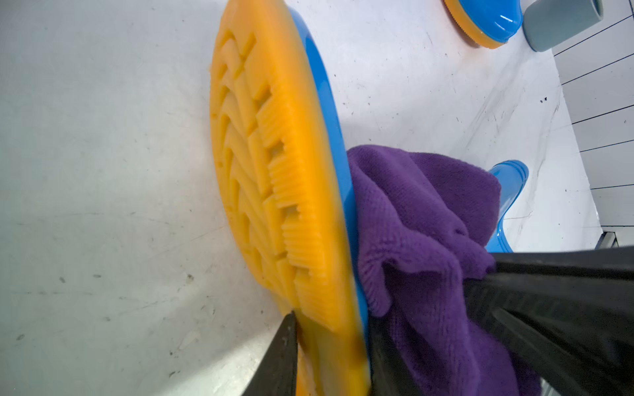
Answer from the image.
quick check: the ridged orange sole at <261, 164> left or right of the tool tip left
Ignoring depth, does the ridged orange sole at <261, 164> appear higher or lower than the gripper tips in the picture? higher
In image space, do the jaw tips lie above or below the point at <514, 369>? above
